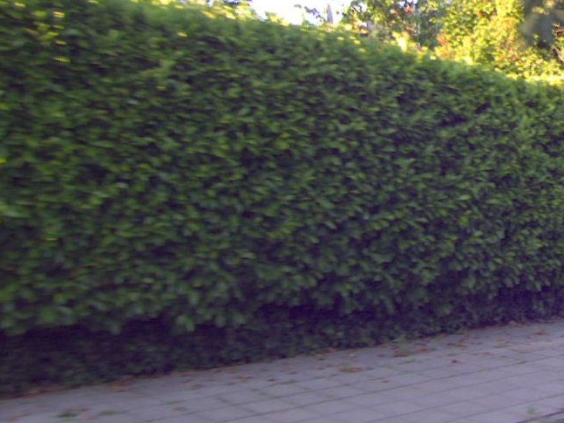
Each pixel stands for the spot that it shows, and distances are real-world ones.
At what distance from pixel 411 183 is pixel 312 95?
4.04 feet

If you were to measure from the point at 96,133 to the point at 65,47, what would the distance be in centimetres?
56

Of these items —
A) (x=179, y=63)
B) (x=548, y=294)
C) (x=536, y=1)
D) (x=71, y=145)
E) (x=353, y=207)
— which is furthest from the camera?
(x=548, y=294)

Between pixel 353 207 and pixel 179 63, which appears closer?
pixel 179 63

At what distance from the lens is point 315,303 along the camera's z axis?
743cm

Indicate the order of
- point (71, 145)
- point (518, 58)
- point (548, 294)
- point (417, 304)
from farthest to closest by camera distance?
point (518, 58), point (548, 294), point (417, 304), point (71, 145)

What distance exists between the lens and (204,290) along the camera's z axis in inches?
260

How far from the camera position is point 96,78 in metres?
5.87

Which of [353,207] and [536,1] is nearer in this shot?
[536,1]

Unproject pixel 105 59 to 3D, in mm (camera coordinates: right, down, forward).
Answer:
(-1133, -964, 5932)

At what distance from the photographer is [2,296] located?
571 cm

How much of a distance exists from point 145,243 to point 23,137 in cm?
107

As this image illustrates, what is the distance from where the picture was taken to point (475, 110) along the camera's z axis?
26.9ft

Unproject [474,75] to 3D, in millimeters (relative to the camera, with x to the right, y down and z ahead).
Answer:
(1780, -1209, 7812)

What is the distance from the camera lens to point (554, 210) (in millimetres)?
8430

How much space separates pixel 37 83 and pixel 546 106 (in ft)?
16.1

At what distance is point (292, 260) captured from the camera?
704 centimetres

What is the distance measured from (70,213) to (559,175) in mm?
4912

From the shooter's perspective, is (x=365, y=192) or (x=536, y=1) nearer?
(x=536, y=1)

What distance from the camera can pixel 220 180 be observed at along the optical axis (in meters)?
6.42

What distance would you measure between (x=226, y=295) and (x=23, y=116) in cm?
190

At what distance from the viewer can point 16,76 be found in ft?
18.6

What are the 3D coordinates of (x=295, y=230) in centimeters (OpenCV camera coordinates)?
(12, 14, 687)
